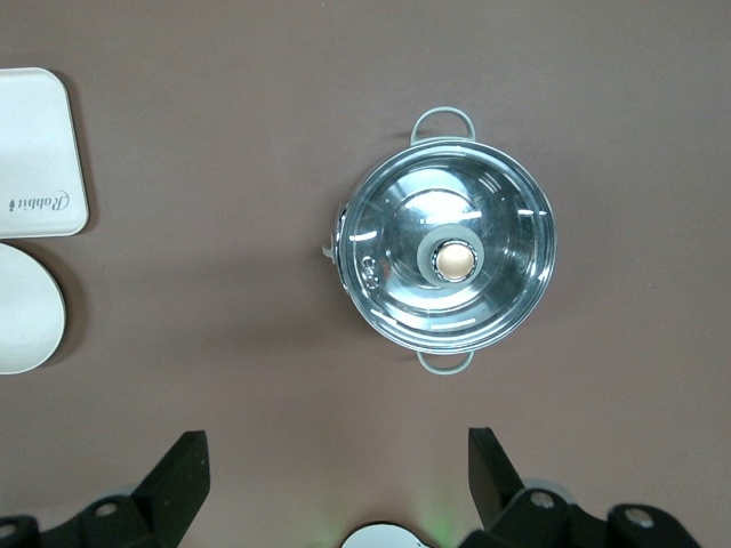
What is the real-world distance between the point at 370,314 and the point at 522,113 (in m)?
0.34

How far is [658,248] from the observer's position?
61.7 cm

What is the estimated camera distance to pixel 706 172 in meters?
0.59

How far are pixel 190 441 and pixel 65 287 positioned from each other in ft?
2.09

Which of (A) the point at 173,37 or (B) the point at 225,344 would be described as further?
(B) the point at 225,344

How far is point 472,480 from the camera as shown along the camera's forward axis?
0.471 ft

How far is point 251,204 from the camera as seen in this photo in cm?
61.4

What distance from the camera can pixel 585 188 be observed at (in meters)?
0.60

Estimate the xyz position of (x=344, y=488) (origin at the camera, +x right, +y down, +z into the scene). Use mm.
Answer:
(-38, 339, 703)

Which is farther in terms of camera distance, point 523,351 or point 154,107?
point 523,351

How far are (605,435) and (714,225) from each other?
1.129ft

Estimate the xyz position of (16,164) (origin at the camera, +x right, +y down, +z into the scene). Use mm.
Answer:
(-483, -152, 601)

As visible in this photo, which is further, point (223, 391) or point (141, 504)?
point (223, 391)

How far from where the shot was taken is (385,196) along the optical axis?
55.3 cm

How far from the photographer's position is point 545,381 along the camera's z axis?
0.66 meters

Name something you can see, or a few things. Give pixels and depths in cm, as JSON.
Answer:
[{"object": "lidded steel pot", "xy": [448, 256], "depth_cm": 44.7}]

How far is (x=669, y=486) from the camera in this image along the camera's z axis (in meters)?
0.69

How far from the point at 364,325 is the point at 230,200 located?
0.855ft
